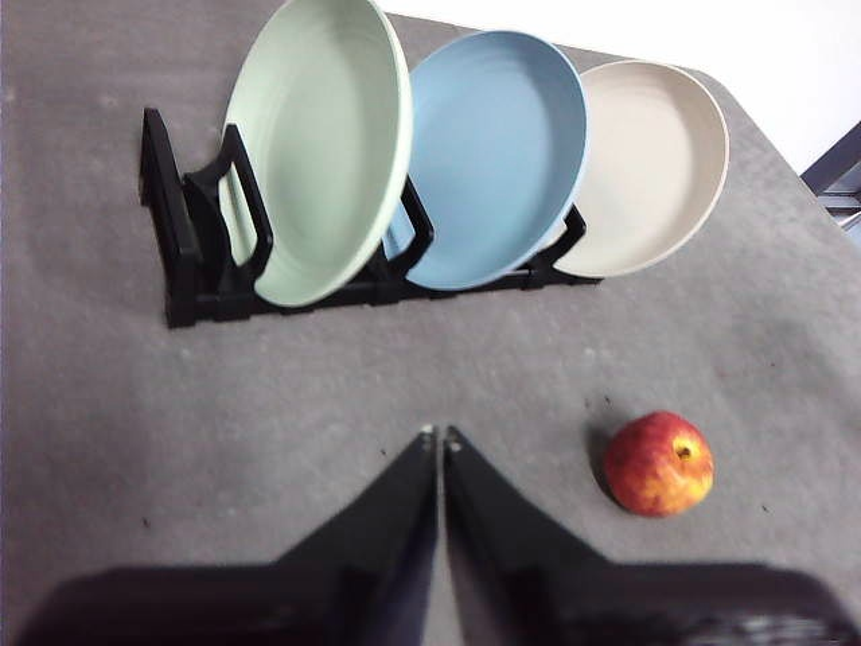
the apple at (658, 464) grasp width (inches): 3.2
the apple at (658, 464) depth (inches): 17.2
